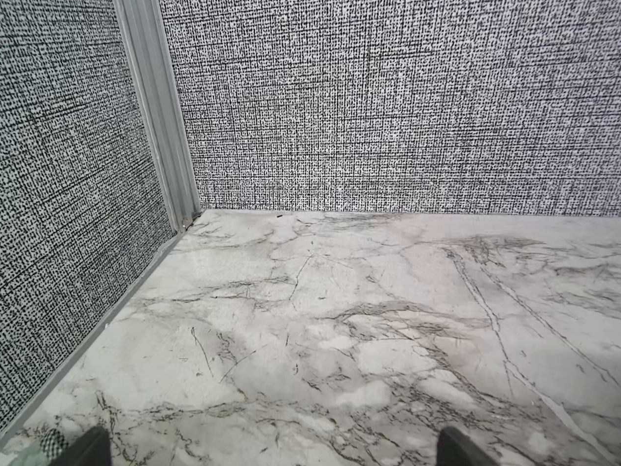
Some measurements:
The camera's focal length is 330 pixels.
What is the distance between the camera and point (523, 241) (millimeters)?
397
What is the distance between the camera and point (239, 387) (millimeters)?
234
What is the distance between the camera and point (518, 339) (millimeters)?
279
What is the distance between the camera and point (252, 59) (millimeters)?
441
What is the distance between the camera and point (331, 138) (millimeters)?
475
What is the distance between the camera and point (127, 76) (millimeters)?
400
